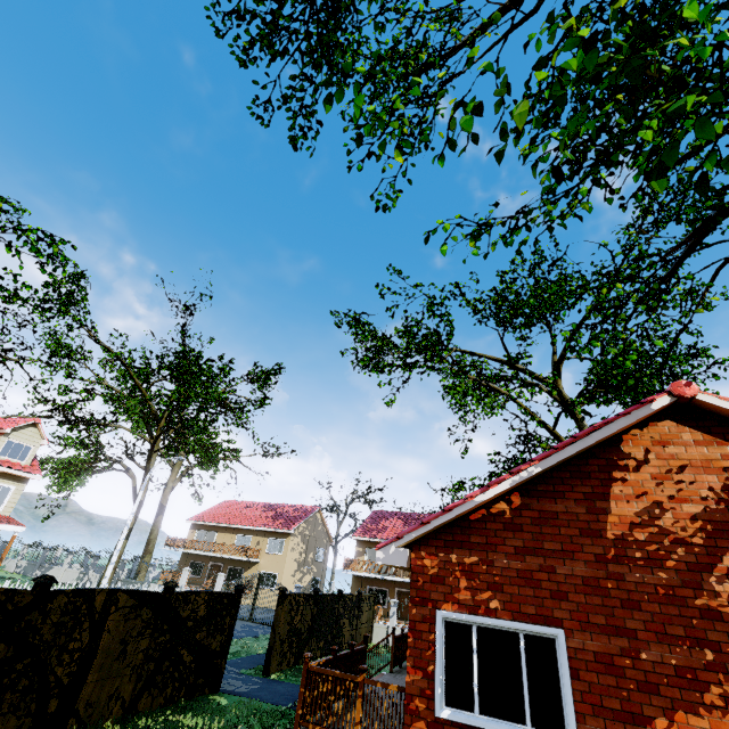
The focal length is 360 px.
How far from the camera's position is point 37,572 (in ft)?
106

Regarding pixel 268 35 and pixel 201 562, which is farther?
pixel 201 562

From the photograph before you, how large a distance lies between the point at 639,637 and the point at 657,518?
71.8 inches

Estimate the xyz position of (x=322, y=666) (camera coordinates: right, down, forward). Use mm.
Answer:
(-837, 6087, 7336)

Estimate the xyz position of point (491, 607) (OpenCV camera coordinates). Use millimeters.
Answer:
(2176, 4167, 6246)

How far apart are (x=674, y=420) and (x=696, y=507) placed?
1536 millimetres

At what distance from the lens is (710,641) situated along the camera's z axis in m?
5.24

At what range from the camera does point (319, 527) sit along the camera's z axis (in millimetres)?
42875

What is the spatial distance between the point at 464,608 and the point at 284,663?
1083 centimetres

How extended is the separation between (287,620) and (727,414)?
14.8 metres

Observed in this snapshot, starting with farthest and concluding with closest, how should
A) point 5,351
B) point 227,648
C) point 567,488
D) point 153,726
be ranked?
point 5,351, point 227,648, point 153,726, point 567,488

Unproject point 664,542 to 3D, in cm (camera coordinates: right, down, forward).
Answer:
(490, 291, 595)

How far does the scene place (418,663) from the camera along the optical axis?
6.18 m

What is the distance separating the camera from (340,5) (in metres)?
5.80

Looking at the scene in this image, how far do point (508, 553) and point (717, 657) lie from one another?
287 centimetres

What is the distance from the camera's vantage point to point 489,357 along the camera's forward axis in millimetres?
33875

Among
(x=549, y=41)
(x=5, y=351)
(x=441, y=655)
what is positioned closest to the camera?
(x=549, y=41)

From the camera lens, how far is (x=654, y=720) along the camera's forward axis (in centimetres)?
504

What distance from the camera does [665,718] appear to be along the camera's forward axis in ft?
16.4

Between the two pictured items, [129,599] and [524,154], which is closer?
[524,154]

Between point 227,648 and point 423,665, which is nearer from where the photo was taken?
point 423,665

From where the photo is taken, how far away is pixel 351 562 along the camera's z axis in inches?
1291

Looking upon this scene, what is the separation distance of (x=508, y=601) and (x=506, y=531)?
1111mm
